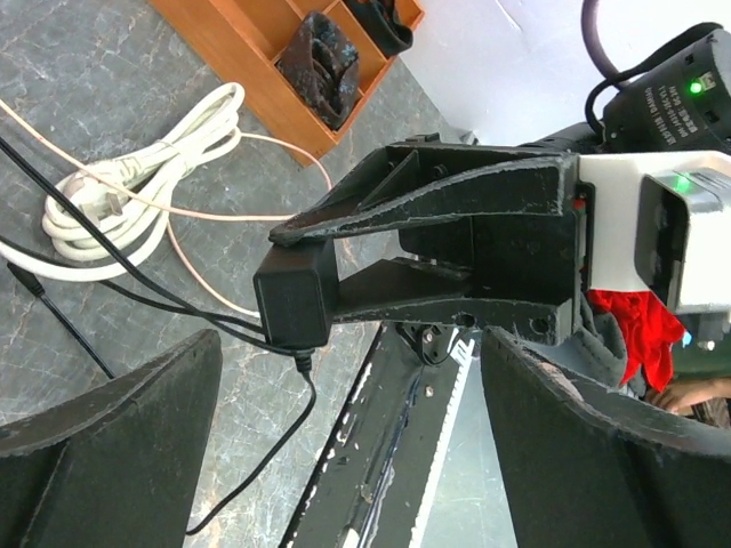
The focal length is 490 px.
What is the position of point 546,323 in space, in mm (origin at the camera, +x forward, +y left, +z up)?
(212, -77, -21)

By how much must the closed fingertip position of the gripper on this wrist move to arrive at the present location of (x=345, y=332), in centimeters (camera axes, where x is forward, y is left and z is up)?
(30.1, 1.3, -3.5)

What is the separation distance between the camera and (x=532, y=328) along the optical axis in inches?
8.49

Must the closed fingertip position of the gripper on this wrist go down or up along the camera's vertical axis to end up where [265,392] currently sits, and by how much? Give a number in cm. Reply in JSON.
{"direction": "down", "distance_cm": 7.1}

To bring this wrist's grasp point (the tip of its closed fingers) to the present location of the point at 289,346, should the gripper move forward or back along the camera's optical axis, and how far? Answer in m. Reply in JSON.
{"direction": "forward", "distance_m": 0.049}

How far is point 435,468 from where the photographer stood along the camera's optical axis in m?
0.476

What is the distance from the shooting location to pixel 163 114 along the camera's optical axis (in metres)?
0.381

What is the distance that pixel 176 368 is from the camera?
0.356 ft

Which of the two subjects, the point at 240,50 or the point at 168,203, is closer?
the point at 168,203

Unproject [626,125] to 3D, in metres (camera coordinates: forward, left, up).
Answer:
(0.241, -0.126, 0.072)

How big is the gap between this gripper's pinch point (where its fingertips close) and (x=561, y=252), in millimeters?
108

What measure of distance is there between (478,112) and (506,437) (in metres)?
0.698

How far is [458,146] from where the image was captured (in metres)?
0.220

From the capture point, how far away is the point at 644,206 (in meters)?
0.186

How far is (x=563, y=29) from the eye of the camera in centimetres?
63.3

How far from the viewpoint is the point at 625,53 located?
627 mm

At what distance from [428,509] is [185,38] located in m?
0.471

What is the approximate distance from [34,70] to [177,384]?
319 mm

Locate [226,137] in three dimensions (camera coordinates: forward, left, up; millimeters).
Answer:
(406, 115, 113)

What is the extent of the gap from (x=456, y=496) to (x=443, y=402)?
9.1cm

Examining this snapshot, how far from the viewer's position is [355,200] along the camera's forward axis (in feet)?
0.752

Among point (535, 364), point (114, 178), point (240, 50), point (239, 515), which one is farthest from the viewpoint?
point (240, 50)

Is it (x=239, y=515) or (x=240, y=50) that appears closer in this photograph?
(x=239, y=515)

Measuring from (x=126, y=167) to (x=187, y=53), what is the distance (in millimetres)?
156

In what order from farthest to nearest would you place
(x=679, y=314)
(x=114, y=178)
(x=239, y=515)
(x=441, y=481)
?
(x=441, y=481) → (x=239, y=515) → (x=114, y=178) → (x=679, y=314)

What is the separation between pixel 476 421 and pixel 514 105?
453 mm
